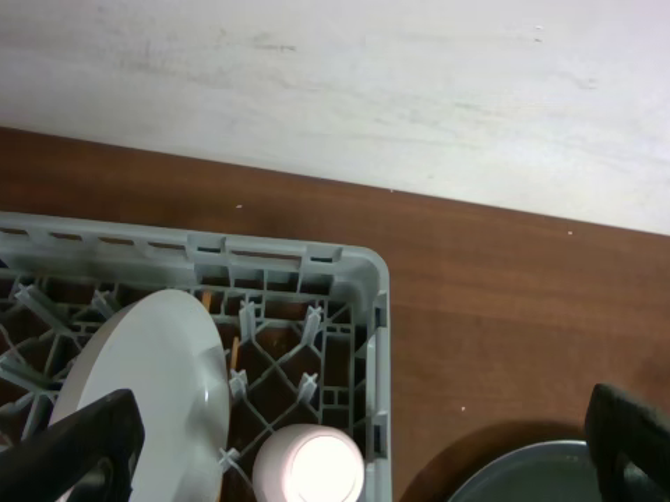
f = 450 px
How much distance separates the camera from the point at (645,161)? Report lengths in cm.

The point at (645,161) has a depth from the camera of 46.5 centimetres.

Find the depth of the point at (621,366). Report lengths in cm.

The range from the camera to the point at (621,366) is 48.1 centimetres.

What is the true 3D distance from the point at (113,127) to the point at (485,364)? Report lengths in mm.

The actual distance between the point at (113,127) and the point at (485,364) is close to 469 millimetres.

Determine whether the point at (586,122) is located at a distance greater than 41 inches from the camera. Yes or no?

No.

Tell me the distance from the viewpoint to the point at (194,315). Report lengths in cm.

The point at (194,315) sits 34.1 centimetres from the camera.

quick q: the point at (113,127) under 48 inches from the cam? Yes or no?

Yes.

